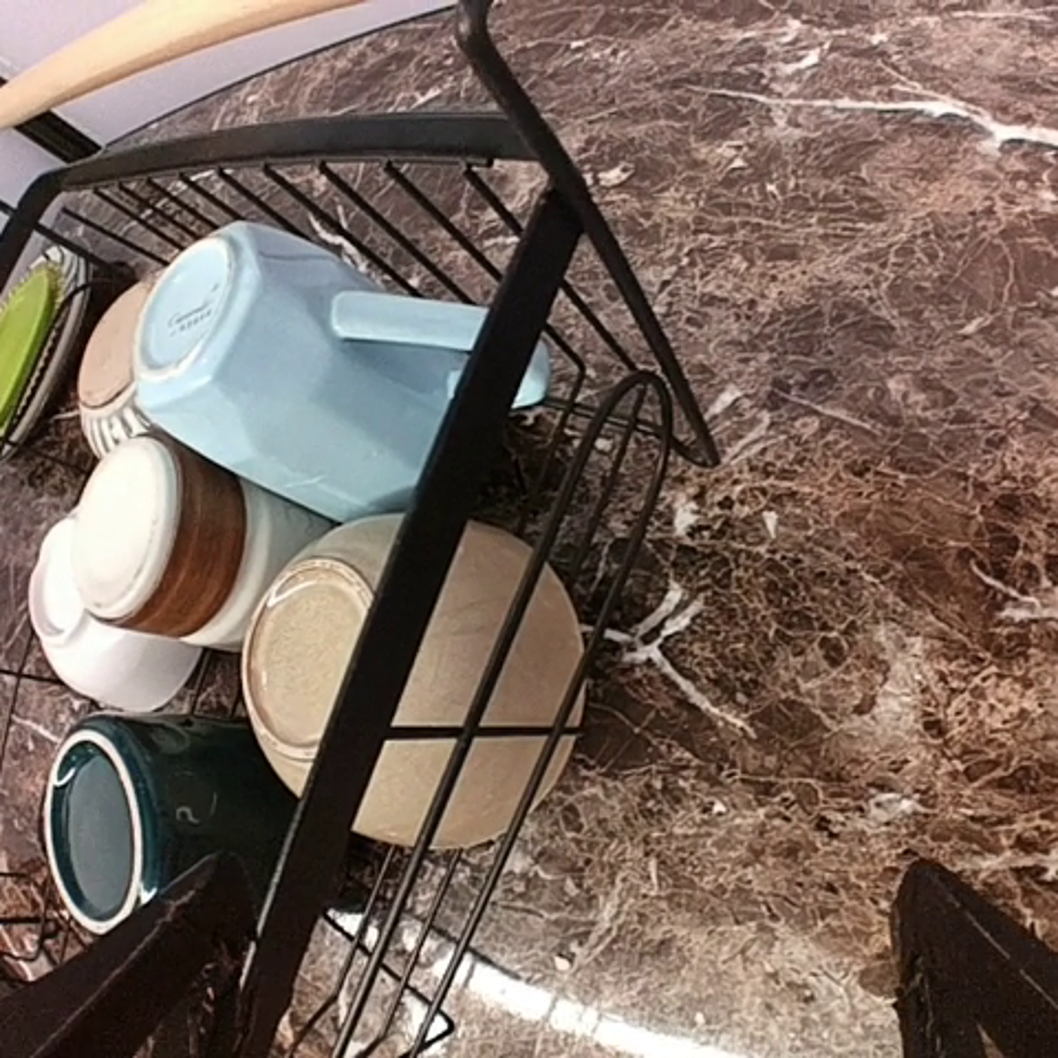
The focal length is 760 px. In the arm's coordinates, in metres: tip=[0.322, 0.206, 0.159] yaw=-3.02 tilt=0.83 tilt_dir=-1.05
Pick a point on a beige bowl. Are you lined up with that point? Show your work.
Beige bowl: at (314, 611)
Going straight down, the gripper lands at: (757, 819)
Offset right in the picture: about -0.106 m
Offset up in the picture: about 0.061 m
Picture right, in the arm's axes = (cos(yaw), sin(yaw)) = (cos(-3.02), sin(-3.02)) = (-0.993, -0.121)
Picture up, in the arm's axes = (-sin(yaw), cos(yaw)) = (0.121, -0.993)
Move = offset right * picture right + offset up * picture up = -0.106 * (-0.993, -0.121) + 0.061 * (0.121, -0.993) = (0.113, -0.048) m
New position = tip + move = (0.322, 0.206) + (0.113, -0.048) = (0.435, 0.158) m
Distance to move = sqrt(0.113^2 + (-0.048)^2) = 0.123 m
Lined up (within 0.02 m)? 0.123 >= 0.02, so no
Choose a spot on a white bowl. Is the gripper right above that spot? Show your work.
White bowl: at (128, 671)
Going straight down, the gripper lands at: (757, 819)
Offset right in the picture: about -0.248 m
Offset up in the picture: about 0.049 m
Picture right, in the arm's axes = (cos(yaw), sin(yaw)) = (cos(-3.02), sin(-3.02)) = (-0.993, -0.121)
Picture up, in the arm's axes = (-sin(yaw), cos(yaw)) = (0.121, -0.993)
Move = offset right * picture right + offset up * picture up = -0.248 * (-0.993, -0.121) + 0.049 * (0.121, -0.993) = (0.252, -0.019) m
New position = tip + move = (0.322, 0.206) + (0.252, -0.019) = (0.574, 0.187) m
Distance to move = sqrt(0.252^2 + (-0.019)^2) = 0.253 m
Lined up (within 0.02 m)? 0.253 >= 0.02, so no
